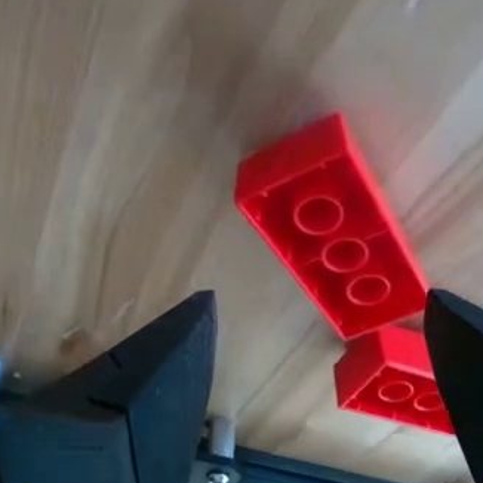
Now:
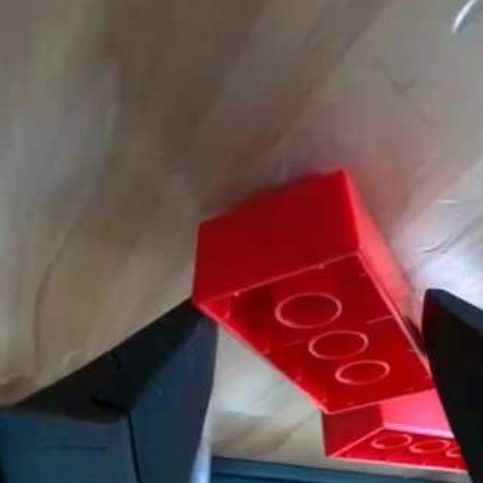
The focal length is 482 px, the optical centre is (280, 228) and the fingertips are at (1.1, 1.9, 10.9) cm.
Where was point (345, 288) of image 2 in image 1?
[345, 193]
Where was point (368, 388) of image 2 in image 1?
[374, 310]
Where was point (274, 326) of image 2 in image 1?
[294, 233]
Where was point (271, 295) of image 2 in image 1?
[290, 200]
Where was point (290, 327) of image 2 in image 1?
[306, 233]
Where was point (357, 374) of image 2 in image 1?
[364, 292]
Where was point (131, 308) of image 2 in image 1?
[180, 252]
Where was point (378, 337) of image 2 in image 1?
[377, 251]
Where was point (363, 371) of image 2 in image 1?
[368, 288]
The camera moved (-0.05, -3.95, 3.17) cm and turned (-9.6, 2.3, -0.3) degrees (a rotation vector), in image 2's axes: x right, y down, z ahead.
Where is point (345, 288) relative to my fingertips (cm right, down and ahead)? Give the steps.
Match in image 1: (345, 193)
Lens distortion: small
With the camera's turn undone = (345, 193) rotated by (9.6, -2.3, 0.3) degrees = (327, 111)
Shift in y = 111 - 288 = -177 px
Pixels from centre = 111 - 228 = -117 px
Depth = (focal length * move down - pixels from centre * move ahead) / shift = (482 * (-3.95) - (-117) * 3.17) / (-177) = (-1903.9 - (-370.89)) / (-177) = -1533.01 / (-177) = 8.7 cm
Right of the camera = (x - centre x) * depth / focal length = (345 - 280) * 8.7 / 482 = 1.2 cm
Down from the camera = (y - centre y) * depth / focal length = (288 - 228) * 8.7 / 482 = 1.1 cm
From the fingertips = (right, down, depth) - fingertips = (1.2, 1.1, 8.7) - (1.1, 1.9, 10.9) = (0.1, -0.8, -2.2) cm
Between the fingers? maybe
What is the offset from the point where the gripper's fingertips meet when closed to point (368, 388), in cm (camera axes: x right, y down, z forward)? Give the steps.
Match in image 1: (374, 310)
Lens distortion: small
With the camera's turn undone = (374, 310) rotated by (9.6, -2.3, 0.3) degrees = (353, 229)
Shift in y = 229 - 388 = -159 px
Pixels from centre = 229 - 228 = 1 px
Depth = (focal length * move down - pixels from centre * move ahead) / shift = (482 * (-3.95) - 1 * 3.17) / (-159) = (-1903.9 - 3.17) / (-159) = -1907.07 / (-159) = 12.0 cm
Right of the camera = (x - centre x) * depth / focal length = (368 - 280) * 12.0 / 482 = 2.2 cm
Down from the camera = (y - centre y) * depth / focal length = (388 - 228) * 12.0 / 482 = 4.0 cm
From the fingertips = (right, down, depth) - fingertips = (2.2, 4.0, 12.0) - (1.1, 1.9, 10.9) = (1.1, 2.1, 1.1) cm
Between the fingers? no
